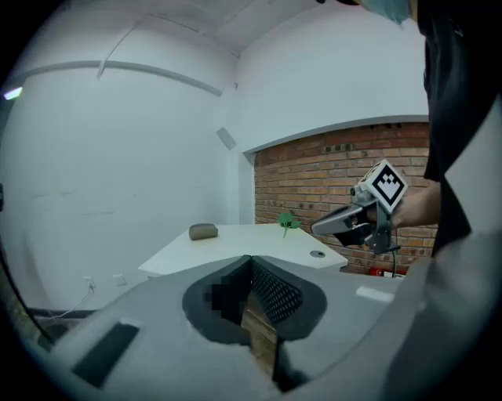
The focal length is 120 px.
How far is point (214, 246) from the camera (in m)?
0.555
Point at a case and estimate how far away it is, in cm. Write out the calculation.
Position in the image: (202, 231)
Edges: (189, 233), (217, 229)
Apparent size = sqrt((217 - 189)**2 + (233 - 229)**2) = 28 px
Physical size ~ 15.8 cm
Distance from the camera = focal length * physical size / apparent size = 120 * 15.8 / 28 = 67.7 cm
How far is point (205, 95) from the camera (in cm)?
96.1
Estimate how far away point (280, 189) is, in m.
1.026
